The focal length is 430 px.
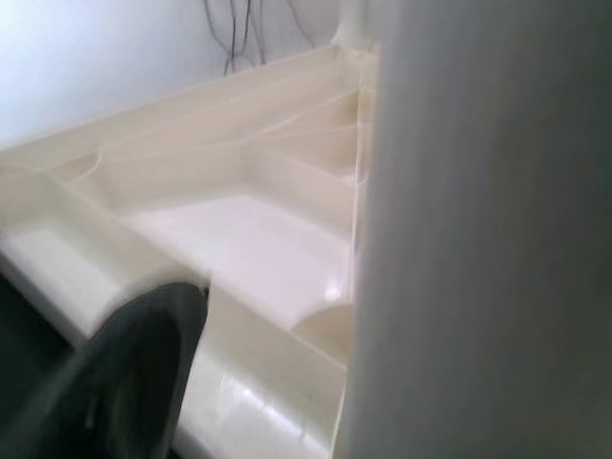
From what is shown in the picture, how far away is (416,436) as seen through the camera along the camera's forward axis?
3.38 inches

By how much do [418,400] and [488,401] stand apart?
13mm

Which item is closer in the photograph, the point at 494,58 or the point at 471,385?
the point at 471,385

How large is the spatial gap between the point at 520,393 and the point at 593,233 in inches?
1.21

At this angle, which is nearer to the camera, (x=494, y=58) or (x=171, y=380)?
(x=171, y=380)

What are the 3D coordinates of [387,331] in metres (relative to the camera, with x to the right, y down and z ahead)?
(0.018, 0.022, 0.092)

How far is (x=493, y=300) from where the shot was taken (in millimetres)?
76

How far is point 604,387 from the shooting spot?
73mm

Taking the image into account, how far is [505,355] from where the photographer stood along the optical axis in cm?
7.6

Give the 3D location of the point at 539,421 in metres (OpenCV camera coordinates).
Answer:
(0.042, 0.034, 0.076)

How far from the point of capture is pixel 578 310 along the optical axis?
7.1cm

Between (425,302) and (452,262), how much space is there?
0.01 meters

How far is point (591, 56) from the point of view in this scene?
0.215 feet

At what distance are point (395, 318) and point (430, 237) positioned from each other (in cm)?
1.9

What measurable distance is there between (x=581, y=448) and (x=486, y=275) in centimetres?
3.4

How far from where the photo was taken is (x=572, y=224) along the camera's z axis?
0.228 ft

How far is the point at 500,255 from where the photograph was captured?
7.5 centimetres

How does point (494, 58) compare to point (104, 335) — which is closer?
point (104, 335)

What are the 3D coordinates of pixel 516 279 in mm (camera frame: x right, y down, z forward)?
(37, 9, 74)

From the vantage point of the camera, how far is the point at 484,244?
0.08 metres
